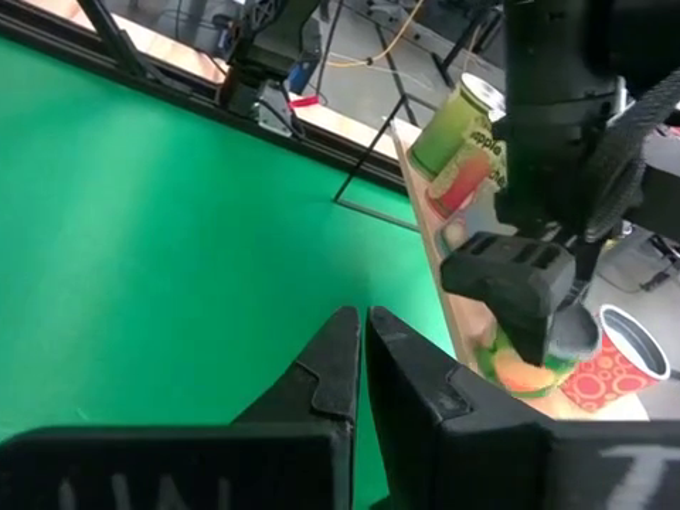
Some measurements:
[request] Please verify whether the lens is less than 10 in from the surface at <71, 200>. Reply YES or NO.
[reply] NO
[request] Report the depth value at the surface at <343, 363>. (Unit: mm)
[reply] approximately 76 mm
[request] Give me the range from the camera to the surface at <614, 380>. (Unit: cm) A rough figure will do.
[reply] approximately 34 cm
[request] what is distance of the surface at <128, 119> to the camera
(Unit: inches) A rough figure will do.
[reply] approximately 22 in
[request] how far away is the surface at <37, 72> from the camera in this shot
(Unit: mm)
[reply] approximately 526 mm
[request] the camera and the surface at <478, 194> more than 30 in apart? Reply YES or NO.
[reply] NO
